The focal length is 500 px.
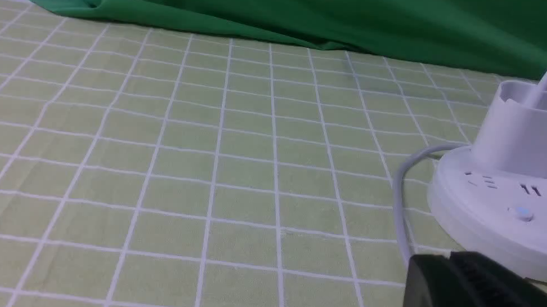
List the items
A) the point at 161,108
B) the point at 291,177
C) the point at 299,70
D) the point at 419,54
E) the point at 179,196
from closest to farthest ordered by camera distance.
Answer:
the point at 179,196 → the point at 291,177 → the point at 161,108 → the point at 299,70 → the point at 419,54

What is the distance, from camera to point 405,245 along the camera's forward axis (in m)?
0.346

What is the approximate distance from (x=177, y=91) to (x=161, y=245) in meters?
0.218

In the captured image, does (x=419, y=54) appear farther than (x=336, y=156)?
Yes

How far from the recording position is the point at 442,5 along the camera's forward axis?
2.093 ft

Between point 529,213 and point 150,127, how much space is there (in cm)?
29.7

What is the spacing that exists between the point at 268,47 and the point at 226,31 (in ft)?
0.191

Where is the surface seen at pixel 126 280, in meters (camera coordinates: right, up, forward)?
(-0.085, -0.074, 0.288)

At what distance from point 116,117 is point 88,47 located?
0.504ft

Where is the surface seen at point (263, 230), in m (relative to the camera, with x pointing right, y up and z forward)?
(-0.007, -0.053, 0.341)

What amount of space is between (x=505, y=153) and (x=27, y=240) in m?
0.340

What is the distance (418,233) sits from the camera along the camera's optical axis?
36.3cm

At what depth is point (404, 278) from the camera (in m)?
0.324

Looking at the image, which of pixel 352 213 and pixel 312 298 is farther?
pixel 352 213

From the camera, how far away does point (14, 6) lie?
612 millimetres

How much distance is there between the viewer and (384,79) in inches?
23.60

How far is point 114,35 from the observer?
1.927ft

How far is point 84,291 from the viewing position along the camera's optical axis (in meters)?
0.276

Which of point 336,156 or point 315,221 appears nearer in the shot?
point 315,221

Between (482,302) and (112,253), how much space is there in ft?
0.822

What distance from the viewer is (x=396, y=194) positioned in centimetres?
39.6

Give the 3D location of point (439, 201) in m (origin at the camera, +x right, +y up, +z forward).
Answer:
(0.123, -0.036, 0.380)

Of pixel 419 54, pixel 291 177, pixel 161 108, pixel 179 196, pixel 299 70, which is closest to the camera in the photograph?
pixel 179 196
